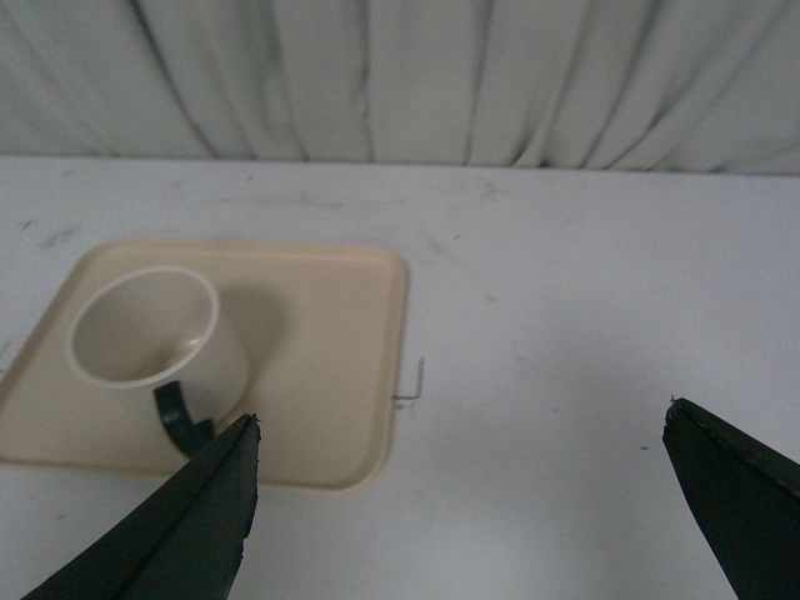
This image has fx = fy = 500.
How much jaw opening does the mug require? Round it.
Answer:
Approximately 12cm.
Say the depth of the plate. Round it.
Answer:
39cm, roughly.
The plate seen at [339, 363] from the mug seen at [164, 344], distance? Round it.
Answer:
My estimate is 14cm.
